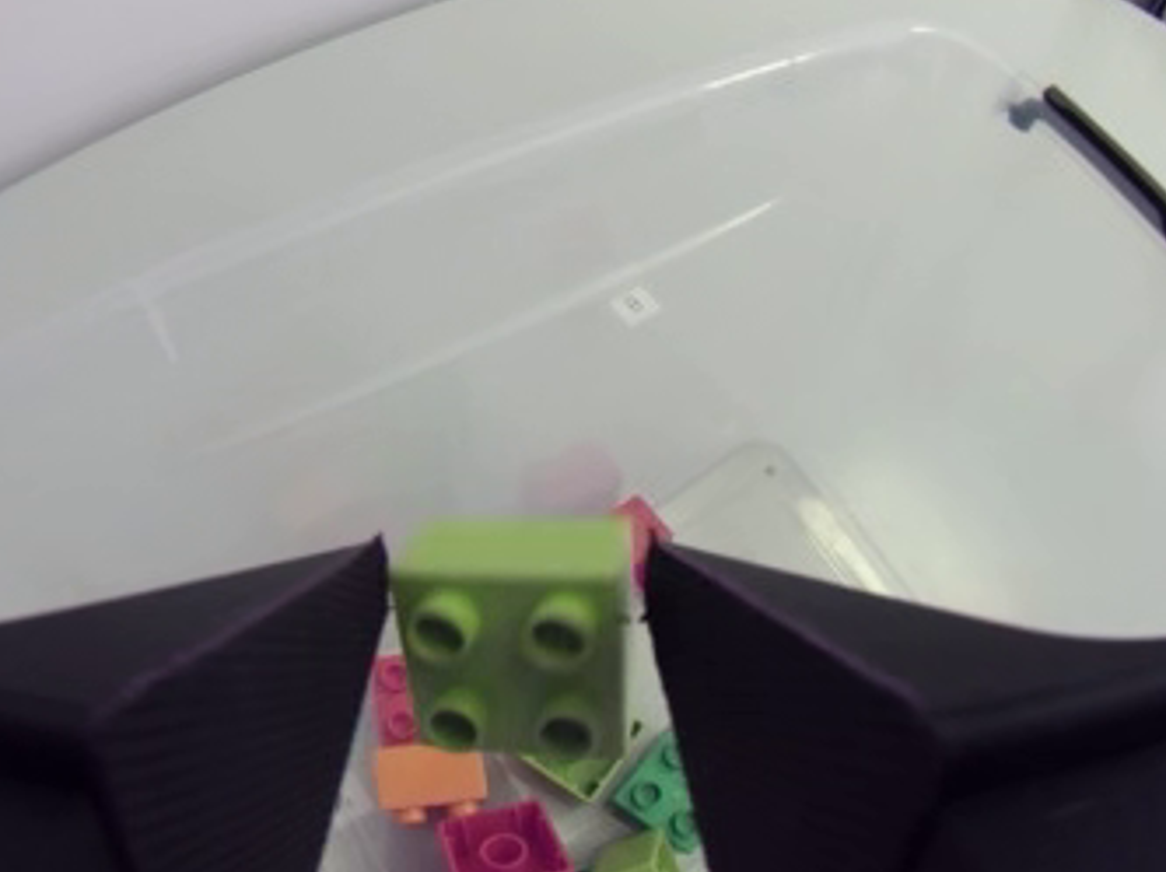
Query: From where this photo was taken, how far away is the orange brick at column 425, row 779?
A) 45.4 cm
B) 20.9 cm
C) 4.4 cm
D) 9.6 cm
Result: B
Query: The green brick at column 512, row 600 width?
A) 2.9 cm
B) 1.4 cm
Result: A
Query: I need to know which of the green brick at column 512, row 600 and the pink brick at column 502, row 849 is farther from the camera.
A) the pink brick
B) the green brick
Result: A
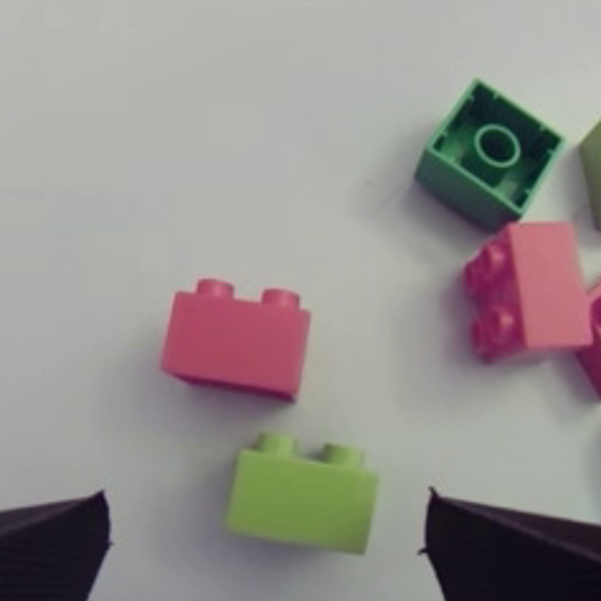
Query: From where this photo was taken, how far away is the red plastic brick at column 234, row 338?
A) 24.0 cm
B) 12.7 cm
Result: B
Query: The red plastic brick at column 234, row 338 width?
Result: 1.9 cm
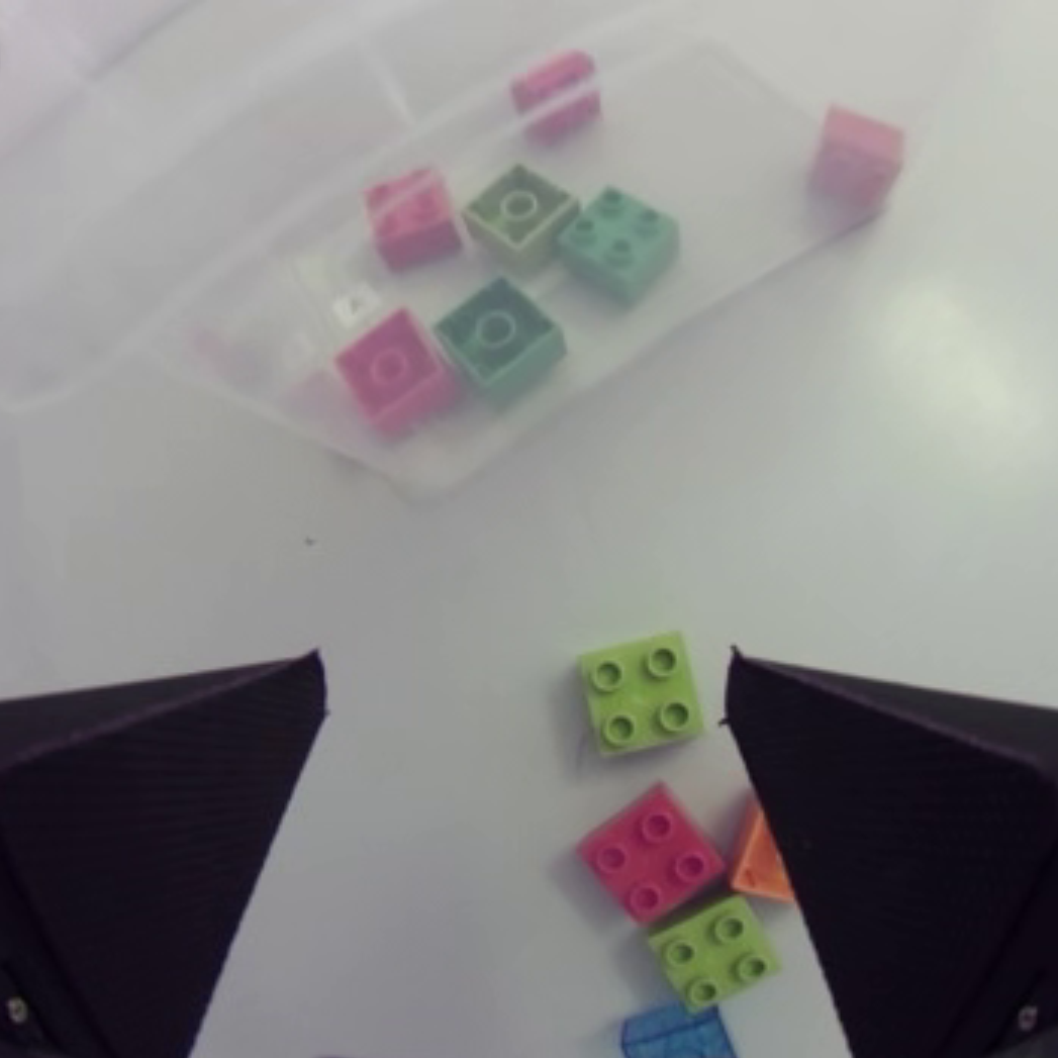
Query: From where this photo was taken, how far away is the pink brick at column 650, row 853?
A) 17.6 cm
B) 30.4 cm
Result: A
